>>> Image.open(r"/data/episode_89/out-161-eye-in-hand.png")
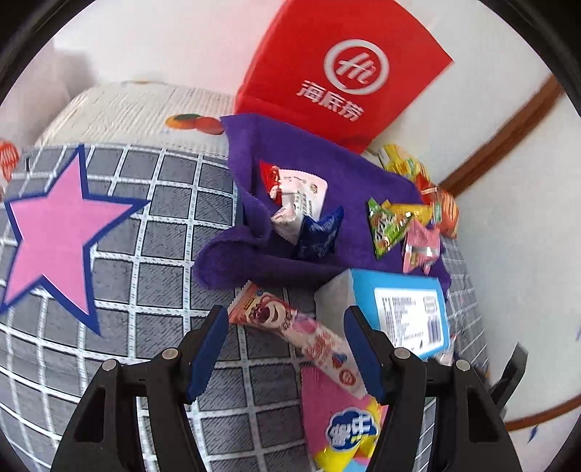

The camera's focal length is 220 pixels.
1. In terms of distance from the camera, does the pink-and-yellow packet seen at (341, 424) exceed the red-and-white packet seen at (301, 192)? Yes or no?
no
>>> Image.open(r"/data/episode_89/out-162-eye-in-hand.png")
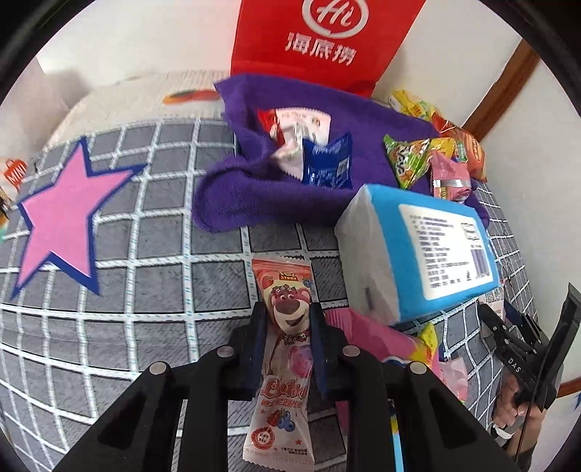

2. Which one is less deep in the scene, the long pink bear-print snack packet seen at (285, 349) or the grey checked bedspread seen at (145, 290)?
the long pink bear-print snack packet
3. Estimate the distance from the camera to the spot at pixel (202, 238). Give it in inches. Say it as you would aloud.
six inches
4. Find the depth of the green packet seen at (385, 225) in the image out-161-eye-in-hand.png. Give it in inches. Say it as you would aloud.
ten inches
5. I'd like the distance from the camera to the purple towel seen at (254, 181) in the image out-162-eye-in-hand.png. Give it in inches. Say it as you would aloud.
five inches
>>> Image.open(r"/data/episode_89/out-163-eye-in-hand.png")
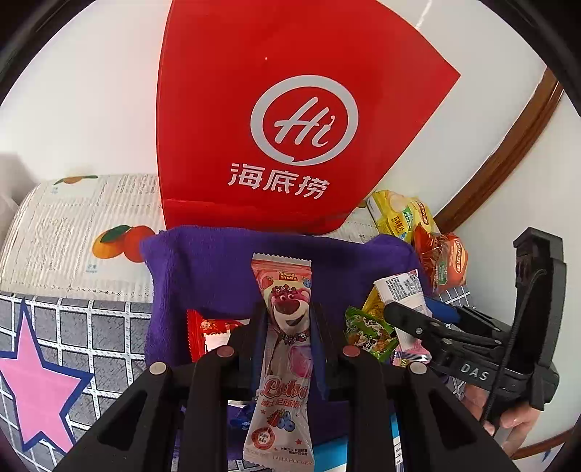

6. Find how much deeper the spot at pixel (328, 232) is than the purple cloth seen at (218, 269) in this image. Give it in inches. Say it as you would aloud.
four inches
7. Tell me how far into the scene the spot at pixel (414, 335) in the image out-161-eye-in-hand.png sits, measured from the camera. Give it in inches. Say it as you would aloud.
seven inches
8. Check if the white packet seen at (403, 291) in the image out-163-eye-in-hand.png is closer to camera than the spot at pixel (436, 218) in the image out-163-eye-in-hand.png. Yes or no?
yes
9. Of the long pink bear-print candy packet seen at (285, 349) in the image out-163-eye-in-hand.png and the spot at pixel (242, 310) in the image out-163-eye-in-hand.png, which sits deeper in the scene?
the spot at pixel (242, 310) in the image out-163-eye-in-hand.png
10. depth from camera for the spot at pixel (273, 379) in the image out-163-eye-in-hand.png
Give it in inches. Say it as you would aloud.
four inches
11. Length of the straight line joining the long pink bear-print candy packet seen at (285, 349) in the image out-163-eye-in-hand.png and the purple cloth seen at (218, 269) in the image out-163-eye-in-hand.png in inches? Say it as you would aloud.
five inches
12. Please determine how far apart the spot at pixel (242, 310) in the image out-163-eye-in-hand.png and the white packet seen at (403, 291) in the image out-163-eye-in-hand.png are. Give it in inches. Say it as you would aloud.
six inches
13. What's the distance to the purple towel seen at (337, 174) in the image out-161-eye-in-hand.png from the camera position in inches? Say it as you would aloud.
twelve inches
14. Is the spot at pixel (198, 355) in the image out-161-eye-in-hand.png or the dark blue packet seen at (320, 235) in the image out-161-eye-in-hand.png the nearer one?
the spot at pixel (198, 355) in the image out-161-eye-in-hand.png
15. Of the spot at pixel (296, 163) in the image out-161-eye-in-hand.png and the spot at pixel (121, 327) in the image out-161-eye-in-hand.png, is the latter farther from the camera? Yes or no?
no
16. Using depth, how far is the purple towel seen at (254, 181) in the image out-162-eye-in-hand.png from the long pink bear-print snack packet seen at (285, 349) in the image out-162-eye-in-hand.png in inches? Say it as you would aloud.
four inches
